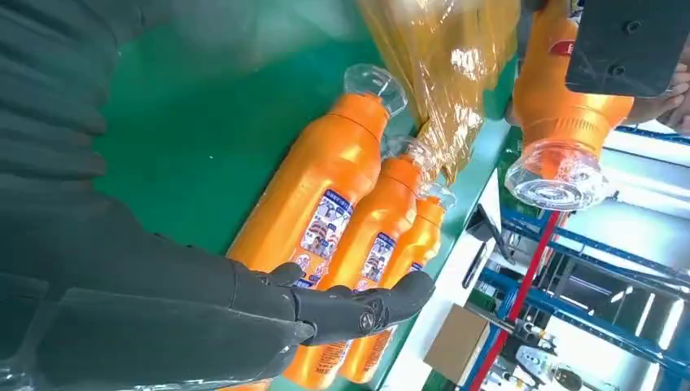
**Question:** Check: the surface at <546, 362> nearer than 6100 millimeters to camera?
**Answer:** yes

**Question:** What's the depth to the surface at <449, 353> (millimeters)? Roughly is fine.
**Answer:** 1101

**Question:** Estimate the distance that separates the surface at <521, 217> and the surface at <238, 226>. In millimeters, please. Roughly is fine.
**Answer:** 2485

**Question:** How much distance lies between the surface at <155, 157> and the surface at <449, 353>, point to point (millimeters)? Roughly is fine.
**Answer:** 1115

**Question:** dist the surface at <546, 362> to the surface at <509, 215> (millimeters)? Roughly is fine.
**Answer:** 1866

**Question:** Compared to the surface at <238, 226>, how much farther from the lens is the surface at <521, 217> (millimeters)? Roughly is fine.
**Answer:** 2112

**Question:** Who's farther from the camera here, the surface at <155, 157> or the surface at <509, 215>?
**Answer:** surface at <509, 215>

